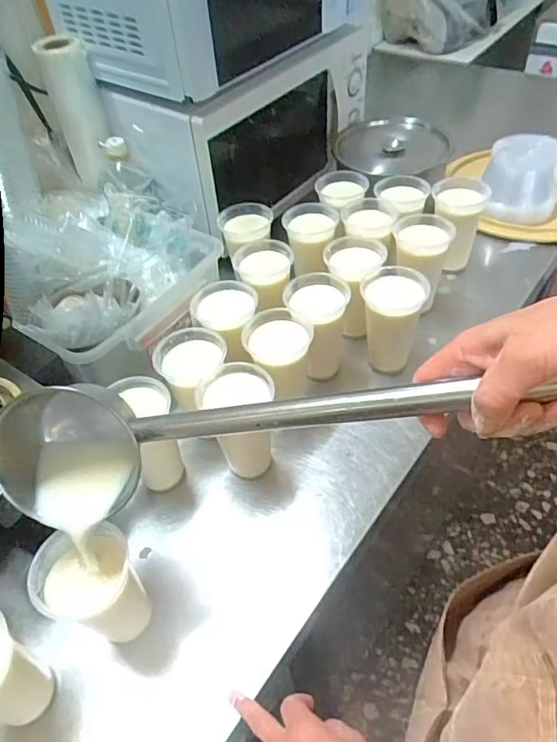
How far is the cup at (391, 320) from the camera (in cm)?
74.1
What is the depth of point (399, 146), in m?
0.993
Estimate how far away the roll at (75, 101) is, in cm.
87.9
